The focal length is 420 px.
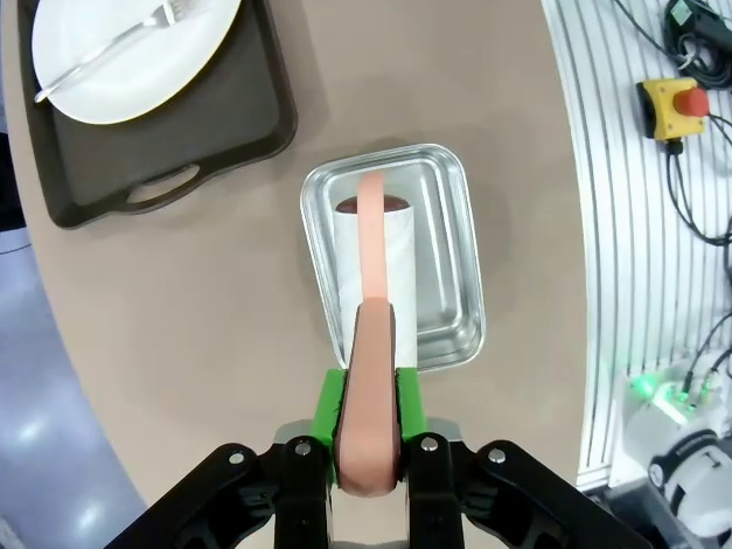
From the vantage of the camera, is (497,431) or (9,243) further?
(9,243)

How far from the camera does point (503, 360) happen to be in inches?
16.12

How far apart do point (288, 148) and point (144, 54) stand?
0.172m

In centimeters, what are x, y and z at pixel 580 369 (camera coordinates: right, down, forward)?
(23.2, 10.2, 41.0)

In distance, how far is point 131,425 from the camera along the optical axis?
1.487 feet

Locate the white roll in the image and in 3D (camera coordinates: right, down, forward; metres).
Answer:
(398,272), at (0.016, -0.001, 0.206)

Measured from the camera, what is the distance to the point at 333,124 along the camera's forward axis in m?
0.354

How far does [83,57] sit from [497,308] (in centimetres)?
48.7

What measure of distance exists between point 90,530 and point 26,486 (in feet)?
1.457

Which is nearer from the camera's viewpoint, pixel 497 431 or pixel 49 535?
pixel 497 431

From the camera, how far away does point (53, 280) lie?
40.3cm

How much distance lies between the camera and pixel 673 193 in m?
0.493

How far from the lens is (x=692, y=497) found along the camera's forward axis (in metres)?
0.396

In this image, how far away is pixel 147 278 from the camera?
399mm

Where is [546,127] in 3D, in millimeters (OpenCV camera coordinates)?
(164, -134, 347)

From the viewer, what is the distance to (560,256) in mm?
378

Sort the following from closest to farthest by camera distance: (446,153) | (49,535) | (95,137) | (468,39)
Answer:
(446,153), (468,39), (95,137), (49,535)

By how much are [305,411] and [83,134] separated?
379mm
